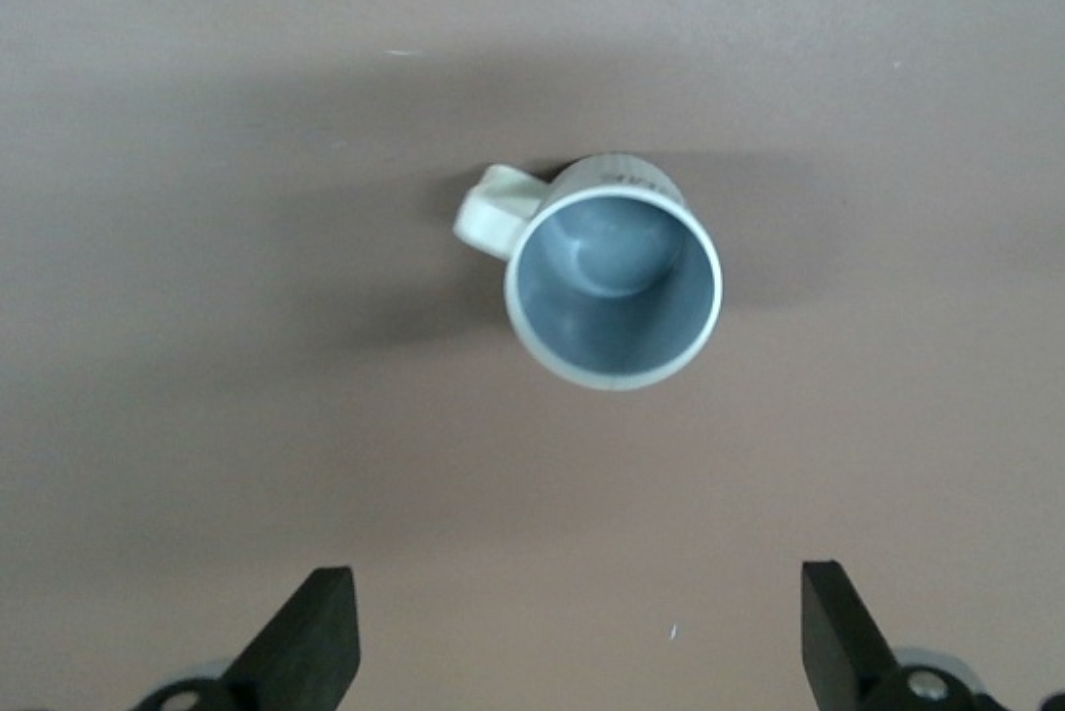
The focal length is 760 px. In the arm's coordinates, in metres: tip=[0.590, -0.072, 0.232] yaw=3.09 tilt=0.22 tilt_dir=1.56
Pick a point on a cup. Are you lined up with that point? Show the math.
Cup: pixel (611, 261)
Spot straight below the gripper: (600, 263)
Gap right in the picture ≈ 0.006 m
Gap up in the picture ≈ 0.000 m
Picture right, in the arm's axes = (cos(yaw), sin(yaw)) = (cos(3.09), sin(3.09)) = (-0.999, 0.052)
Picture up, in the arm's axes = (-sin(yaw), cos(yaw)) = (-0.052, -0.999)
Move = gap right * picture right + gap up * picture up = 0.006 * (-0.999, 0.052) + 0.000 * (-0.052, -0.999) = (-0.006, 0.000) m
Goal = tip + move = (0.590, -0.072) + (-0.006, 0.000) = (0.584, -0.072) m
Distance to move = sqrt((-0.006)^2 + 0.000^2) = 0.006 m
Lined up (within 0.02 m)? 0.006 < 0.02, so yes
